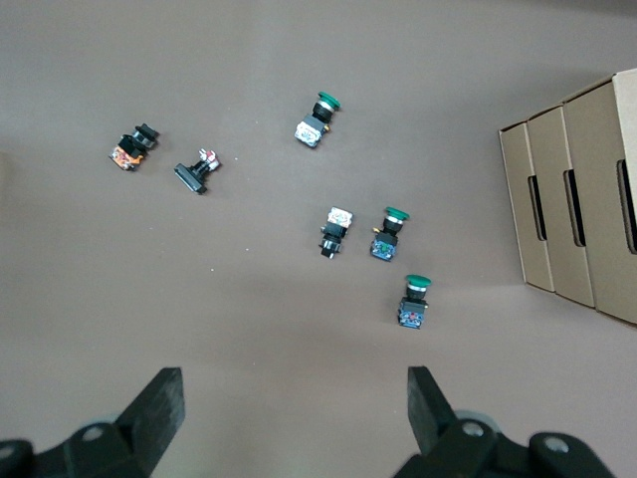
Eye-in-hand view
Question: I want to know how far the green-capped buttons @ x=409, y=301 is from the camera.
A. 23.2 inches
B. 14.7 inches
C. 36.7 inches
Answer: A.

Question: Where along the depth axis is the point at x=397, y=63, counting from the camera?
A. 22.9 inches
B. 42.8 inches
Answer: A.

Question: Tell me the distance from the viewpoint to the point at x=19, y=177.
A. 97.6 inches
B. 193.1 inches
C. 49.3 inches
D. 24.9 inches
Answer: D.

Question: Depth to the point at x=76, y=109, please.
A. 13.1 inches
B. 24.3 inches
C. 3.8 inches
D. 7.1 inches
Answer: B.

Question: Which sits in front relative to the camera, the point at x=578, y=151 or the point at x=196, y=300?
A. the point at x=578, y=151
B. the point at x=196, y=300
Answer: A.

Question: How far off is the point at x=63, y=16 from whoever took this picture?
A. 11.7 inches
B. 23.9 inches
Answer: B.

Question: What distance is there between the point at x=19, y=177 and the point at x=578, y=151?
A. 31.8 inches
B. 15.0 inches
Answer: A.

